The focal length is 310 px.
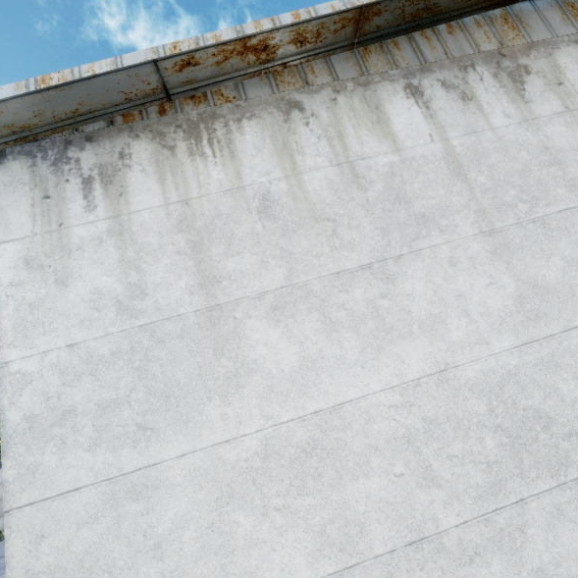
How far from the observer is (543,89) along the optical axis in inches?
173

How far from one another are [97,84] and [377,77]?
3644 millimetres

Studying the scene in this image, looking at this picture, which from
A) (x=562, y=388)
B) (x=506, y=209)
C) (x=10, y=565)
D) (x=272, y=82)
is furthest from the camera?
(x=272, y=82)

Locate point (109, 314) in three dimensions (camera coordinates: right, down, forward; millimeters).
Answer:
(-1955, 273, 3462)

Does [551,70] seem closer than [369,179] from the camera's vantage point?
No

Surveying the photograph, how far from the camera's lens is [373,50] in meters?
4.52

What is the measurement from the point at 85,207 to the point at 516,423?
212 inches

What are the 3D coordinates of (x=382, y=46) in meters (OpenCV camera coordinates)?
(1.39, -3.60, 4.54)

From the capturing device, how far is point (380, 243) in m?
3.74

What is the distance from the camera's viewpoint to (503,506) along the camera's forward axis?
3.08m

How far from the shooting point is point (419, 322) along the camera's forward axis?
3516 millimetres

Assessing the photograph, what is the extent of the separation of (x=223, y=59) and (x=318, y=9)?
4.48 ft

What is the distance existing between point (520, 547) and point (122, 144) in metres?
6.17

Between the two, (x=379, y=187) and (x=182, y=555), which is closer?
(x=182, y=555)

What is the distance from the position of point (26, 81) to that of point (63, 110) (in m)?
0.38

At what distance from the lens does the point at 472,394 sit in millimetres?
3332

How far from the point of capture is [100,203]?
12.4 ft

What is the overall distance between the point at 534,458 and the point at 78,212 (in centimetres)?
567

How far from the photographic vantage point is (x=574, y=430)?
10.7 ft

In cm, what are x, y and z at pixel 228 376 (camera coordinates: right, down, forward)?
(-63, 91, 333)

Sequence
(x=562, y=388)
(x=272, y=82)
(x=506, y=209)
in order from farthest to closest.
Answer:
(x=272, y=82), (x=506, y=209), (x=562, y=388)

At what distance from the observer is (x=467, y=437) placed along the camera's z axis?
3.23 meters

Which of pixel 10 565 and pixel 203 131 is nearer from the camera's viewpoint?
pixel 10 565
